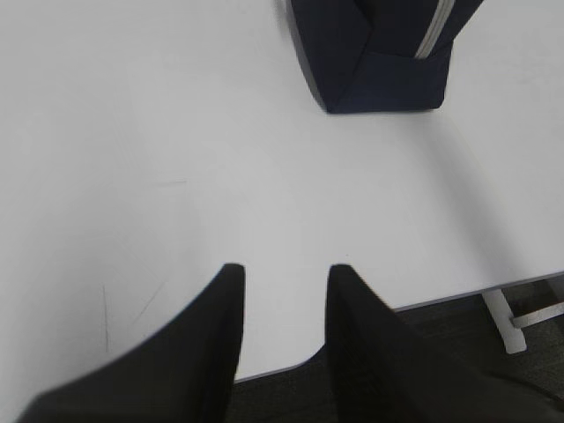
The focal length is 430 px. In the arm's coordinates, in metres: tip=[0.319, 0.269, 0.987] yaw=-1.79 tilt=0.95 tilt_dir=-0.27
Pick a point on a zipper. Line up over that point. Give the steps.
Zipper: at (434, 26)
Spot straight below the gripper: (258, 416)
Offset right in the image ≈ 0.137 m
Offset up in the image ≈ 0.297 m
Image right, in the arm's axes = (cos(yaw), sin(yaw)) = (cos(-1.79), sin(-1.79)) = (-0.217, -0.976)
Image up, in the arm's axes = (-sin(yaw), cos(yaw)) = (0.976, -0.217)
Move = offset right · image right + offset up · image up = 0.137 · (-0.217, -0.976) + 0.297 · (0.976, -0.217) = (0.260, -0.198) m
Target = tip + move = (0.319, 0.269) + (0.260, -0.198) = (0.579, 0.071) m
Length of the move = √(0.260² + (-0.198)²) = 0.327 m
Lined up before the move (within 0.02 m)? 0.327 ≥ 0.02, so no
